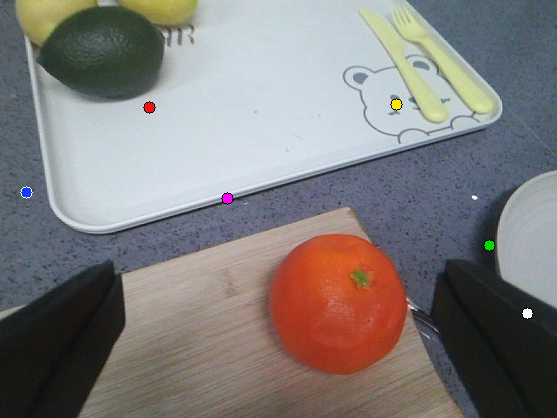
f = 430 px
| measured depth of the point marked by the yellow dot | 38.4 centimetres. |
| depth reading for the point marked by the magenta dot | 29.5 centimetres. |
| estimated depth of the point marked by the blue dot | 28.8 centimetres. |
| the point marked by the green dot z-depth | 31.6 centimetres. |
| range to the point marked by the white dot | 7.1 centimetres. |
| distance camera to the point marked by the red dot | 34.5 centimetres. |
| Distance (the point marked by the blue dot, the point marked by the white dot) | 30.3 centimetres. |
